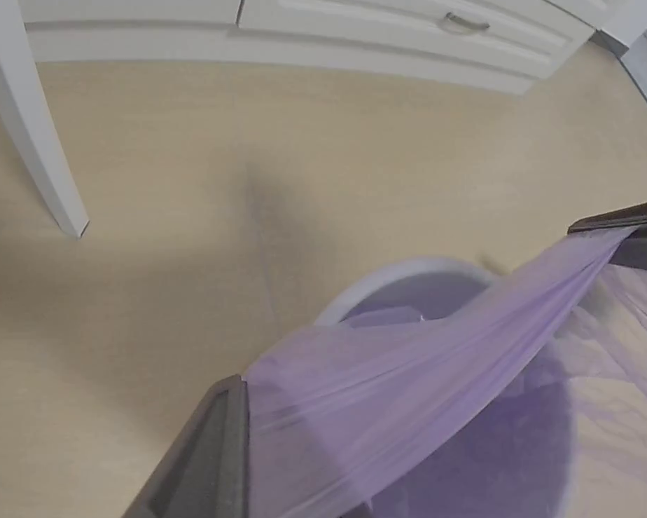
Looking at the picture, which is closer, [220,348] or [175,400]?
[175,400]

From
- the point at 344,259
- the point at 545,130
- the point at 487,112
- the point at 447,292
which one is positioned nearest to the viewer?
the point at 447,292

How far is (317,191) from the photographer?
505mm

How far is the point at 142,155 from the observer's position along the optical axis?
0.41 m

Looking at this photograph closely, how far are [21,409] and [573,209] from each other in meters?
1.05

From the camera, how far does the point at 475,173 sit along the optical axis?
2.178 feet

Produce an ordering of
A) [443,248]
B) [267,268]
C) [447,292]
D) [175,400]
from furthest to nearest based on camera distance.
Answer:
[443,248]
[267,268]
[175,400]
[447,292]

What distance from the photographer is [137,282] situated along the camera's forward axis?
0.37 m

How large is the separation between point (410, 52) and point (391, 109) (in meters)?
0.12

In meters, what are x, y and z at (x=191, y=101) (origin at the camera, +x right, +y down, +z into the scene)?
(-0.187, -0.227, 0.468)

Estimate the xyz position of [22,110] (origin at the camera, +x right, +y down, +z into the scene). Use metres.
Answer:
(-0.186, -0.088, 0.164)

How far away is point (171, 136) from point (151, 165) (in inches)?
2.16

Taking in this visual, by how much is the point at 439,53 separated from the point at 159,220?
584 mm

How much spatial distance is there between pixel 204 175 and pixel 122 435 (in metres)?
0.32

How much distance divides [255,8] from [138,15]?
0.16 meters

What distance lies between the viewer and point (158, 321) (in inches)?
14.41

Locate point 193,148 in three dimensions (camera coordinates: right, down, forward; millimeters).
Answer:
(-171, -145, 447)

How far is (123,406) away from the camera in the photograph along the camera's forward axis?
32.5cm

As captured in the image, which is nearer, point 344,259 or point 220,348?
point 220,348

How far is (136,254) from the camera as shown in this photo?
1.234ft

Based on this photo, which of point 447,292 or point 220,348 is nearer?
point 447,292

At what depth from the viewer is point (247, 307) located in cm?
41.3

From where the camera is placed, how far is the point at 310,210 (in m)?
0.49
